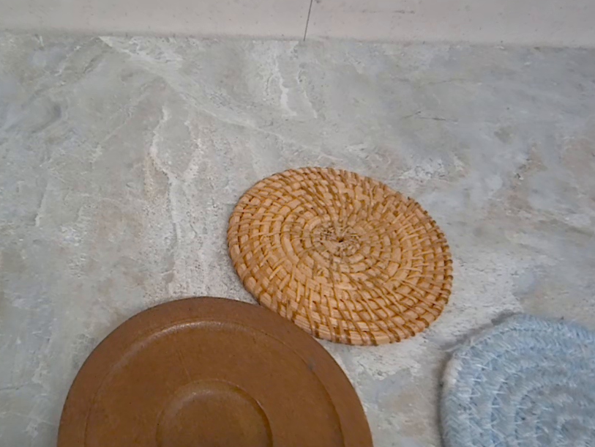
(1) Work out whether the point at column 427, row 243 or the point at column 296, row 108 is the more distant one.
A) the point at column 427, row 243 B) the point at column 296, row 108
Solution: B) the point at column 296, row 108
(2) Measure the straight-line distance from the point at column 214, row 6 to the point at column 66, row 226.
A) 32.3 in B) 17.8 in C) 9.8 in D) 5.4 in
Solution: C) 9.8 in
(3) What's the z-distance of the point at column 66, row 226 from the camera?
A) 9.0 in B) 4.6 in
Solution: A) 9.0 in
